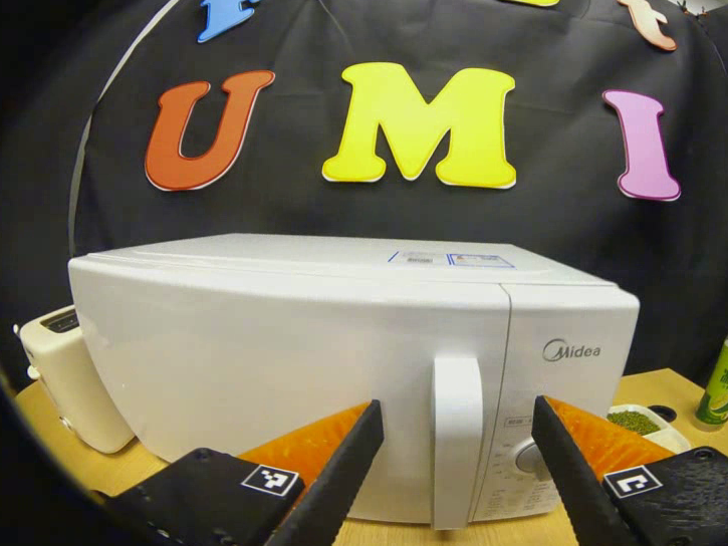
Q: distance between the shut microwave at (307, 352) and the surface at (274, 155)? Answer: About 0.506 metres apart.
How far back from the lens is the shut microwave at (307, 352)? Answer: It's 0.140 metres away.
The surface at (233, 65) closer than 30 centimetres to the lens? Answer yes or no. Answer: No
